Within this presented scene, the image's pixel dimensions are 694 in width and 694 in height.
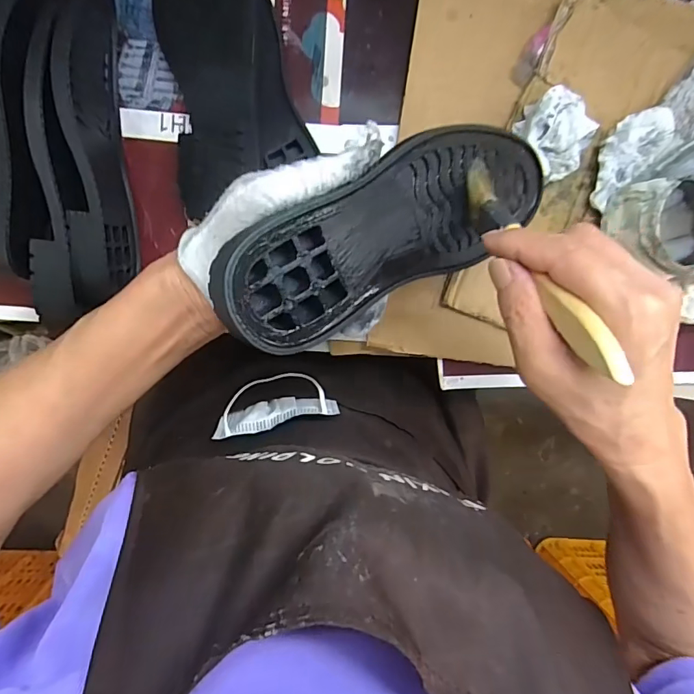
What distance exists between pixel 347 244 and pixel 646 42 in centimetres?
34.2

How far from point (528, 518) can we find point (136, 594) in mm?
1308

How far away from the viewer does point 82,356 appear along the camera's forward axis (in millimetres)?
251

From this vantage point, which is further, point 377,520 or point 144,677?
point 377,520

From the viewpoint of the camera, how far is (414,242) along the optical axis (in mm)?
256

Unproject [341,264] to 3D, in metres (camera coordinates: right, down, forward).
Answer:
(-0.003, -0.040, 0.225)

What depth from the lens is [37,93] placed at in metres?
0.282

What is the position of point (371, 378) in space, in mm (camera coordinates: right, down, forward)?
(22, 29, 421)

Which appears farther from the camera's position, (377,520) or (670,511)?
(670,511)

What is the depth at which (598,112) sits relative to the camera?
1.235ft

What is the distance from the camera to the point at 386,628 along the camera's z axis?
0.483ft

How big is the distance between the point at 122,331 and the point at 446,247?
0.619ft

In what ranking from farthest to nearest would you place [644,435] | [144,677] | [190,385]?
[190,385] > [644,435] > [144,677]

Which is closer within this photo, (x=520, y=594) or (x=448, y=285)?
(x=520, y=594)

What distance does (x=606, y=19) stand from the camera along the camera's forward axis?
0.362 m

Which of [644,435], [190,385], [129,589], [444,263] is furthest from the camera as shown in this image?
[190,385]

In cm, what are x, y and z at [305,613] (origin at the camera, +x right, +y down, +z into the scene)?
(-1.2, 7.9, 13.7)

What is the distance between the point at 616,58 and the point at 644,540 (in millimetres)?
358

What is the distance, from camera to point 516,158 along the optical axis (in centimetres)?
28.4

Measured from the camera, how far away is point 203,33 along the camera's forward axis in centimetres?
33.4

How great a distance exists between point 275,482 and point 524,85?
0.353m

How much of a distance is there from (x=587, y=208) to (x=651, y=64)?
0.419 ft

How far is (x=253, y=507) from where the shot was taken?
0.650ft
